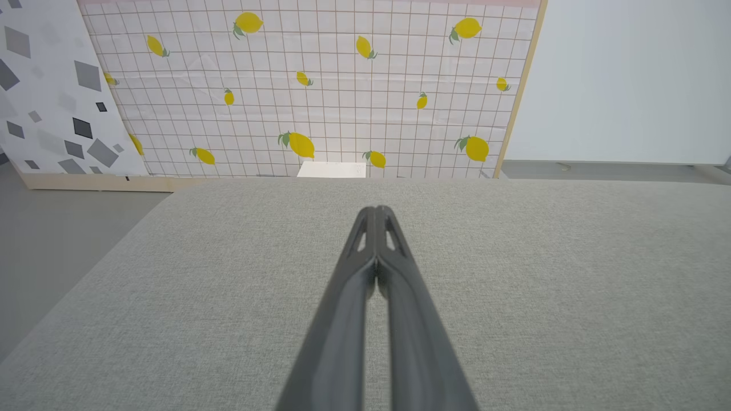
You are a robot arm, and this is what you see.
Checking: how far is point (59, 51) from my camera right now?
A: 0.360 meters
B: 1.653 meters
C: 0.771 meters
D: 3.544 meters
C: 0.771 meters

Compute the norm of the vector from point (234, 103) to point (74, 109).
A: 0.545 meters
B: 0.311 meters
A: 0.545 meters

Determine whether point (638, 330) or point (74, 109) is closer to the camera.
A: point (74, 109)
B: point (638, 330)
B: point (638, 330)

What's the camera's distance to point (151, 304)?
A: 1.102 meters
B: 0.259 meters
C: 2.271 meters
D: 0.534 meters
B: 0.259 meters

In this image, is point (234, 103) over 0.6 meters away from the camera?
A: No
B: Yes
B: Yes

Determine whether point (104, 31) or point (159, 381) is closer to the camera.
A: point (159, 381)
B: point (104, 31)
A: point (159, 381)

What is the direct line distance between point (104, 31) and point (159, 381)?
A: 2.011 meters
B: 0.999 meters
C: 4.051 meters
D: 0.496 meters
B: 0.999 meters

